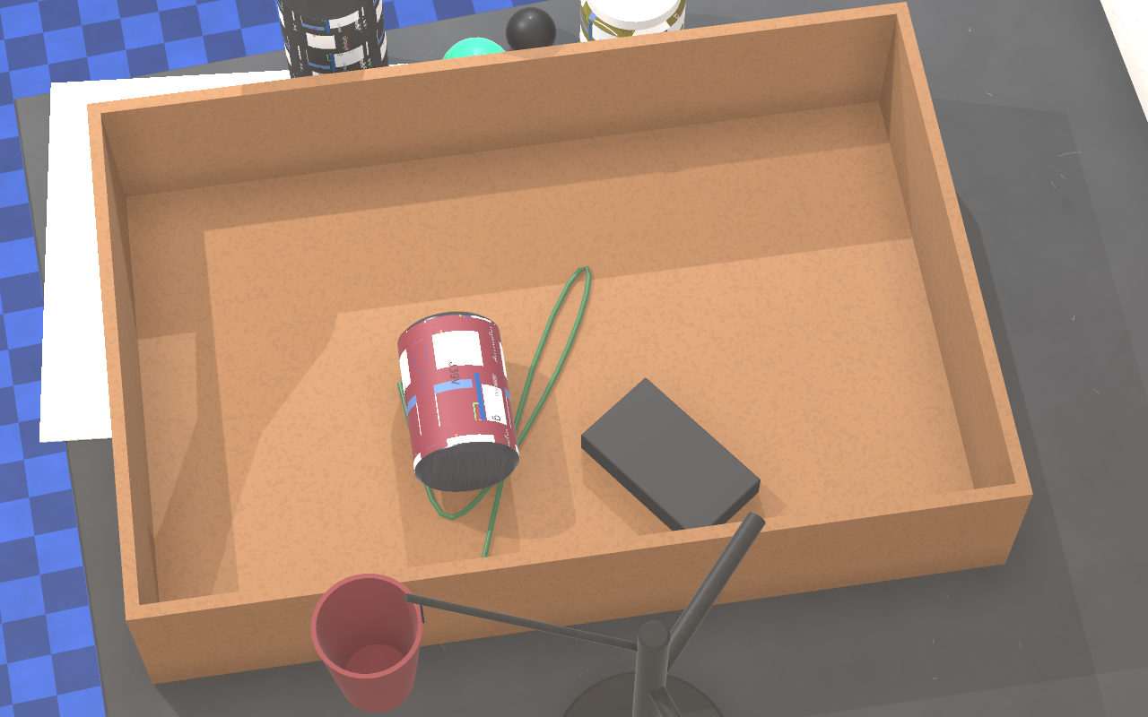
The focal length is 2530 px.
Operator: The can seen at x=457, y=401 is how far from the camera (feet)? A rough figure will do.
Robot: 6 ft.
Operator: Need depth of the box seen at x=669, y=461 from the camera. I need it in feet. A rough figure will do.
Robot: 6 ft.
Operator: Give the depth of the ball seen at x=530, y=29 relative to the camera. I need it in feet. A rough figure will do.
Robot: 6 ft.
